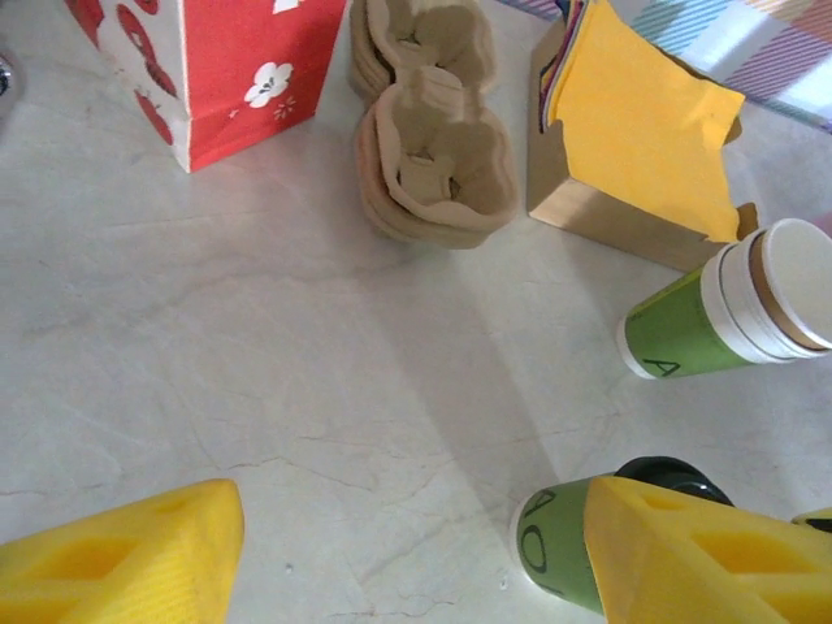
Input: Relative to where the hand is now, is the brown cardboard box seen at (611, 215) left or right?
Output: Pretty sure it's right.
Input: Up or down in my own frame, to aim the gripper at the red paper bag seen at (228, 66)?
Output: The gripper should go up.
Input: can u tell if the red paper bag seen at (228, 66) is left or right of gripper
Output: From what I can see, left.
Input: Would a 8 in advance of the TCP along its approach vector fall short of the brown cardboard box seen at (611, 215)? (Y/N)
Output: Y.
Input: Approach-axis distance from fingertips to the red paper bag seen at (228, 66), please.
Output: 9 in ahead.
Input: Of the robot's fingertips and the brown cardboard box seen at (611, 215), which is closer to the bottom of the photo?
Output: The robot's fingertips are closer to the bottom edge than the brown cardboard box seen at (611, 215).
